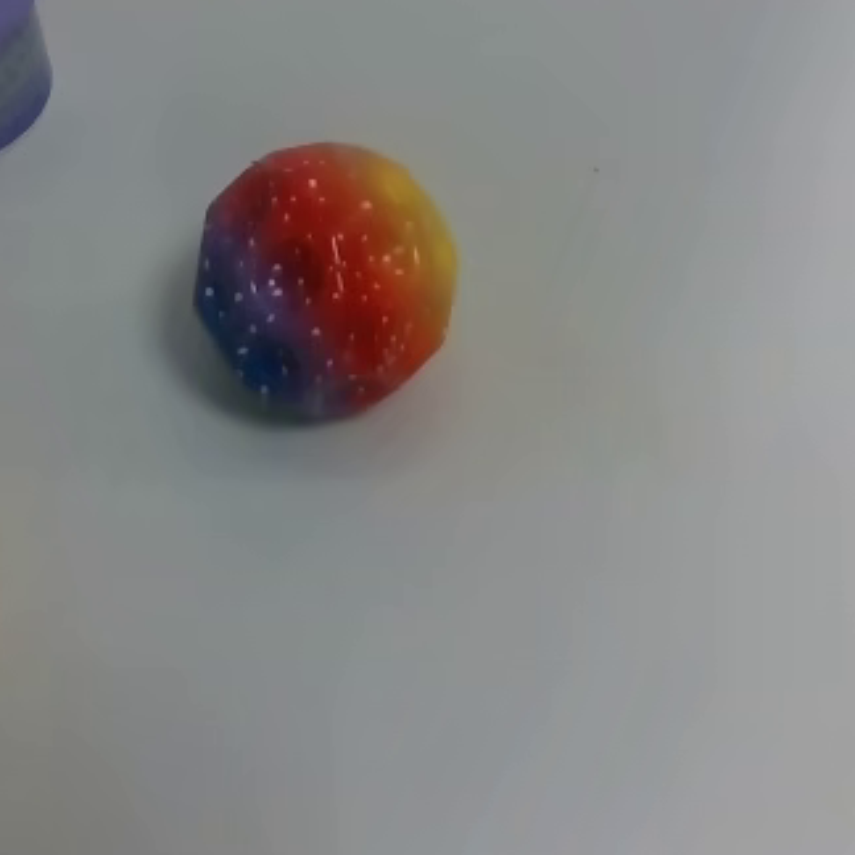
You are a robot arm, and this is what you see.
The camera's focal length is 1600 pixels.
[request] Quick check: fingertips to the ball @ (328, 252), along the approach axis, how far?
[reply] 0.258 metres
